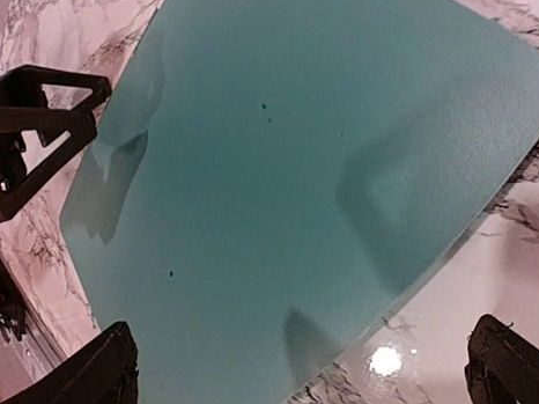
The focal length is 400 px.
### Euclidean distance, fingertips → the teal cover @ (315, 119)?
That's about 10.3 cm.

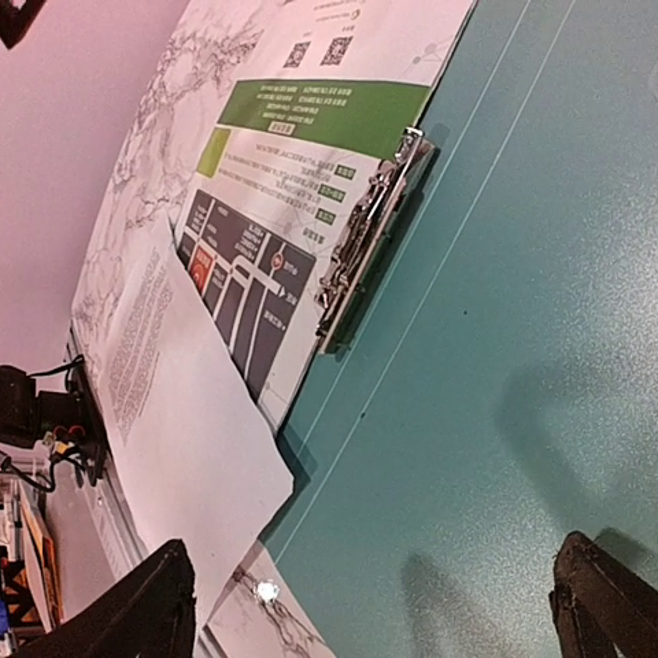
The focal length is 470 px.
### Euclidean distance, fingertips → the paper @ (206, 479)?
That's about 18.8 cm.

